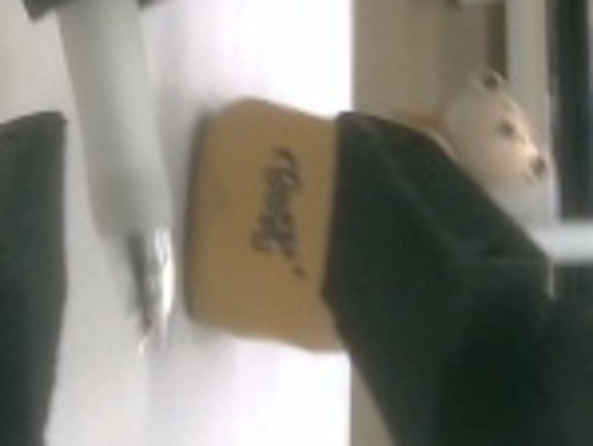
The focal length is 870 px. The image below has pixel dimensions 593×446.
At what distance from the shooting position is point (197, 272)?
27.6cm

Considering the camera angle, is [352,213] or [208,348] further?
[208,348]

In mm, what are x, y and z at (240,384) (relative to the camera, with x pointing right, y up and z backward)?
(-22, -60, -336)

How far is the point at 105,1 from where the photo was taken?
0.115m

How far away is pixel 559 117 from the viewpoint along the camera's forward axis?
60.06 inches

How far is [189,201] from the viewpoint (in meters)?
0.280

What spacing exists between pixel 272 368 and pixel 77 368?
0.166 metres

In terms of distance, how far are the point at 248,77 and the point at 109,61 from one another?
0.753 feet

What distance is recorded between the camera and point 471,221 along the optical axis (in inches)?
3.30

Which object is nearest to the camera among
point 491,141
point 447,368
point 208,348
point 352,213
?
point 447,368

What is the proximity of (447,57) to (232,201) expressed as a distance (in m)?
1.495

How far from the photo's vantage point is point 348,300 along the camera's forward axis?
0.101 meters

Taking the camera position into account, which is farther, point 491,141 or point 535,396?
point 491,141

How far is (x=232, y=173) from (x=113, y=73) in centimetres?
15.6

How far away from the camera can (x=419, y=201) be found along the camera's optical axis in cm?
8.7

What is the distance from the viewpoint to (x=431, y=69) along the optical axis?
5.651 feet

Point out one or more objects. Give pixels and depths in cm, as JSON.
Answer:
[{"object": "tan wooden cup", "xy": [264, 224], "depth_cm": 26.7}]

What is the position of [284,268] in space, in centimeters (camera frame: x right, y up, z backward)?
(-0.5, -1.3, -26.6)
